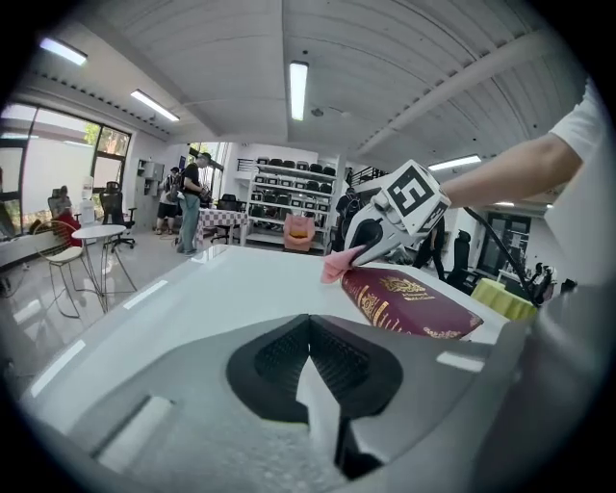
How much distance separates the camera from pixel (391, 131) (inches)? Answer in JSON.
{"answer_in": 83.4}
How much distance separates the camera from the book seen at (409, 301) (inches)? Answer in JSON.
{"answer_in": 7.2}
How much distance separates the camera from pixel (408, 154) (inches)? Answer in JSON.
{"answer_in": 113.4}
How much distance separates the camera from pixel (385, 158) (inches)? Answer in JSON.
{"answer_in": 136.7}
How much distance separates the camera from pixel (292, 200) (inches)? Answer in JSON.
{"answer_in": 133.1}
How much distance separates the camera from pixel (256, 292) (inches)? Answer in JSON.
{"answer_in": 9.7}
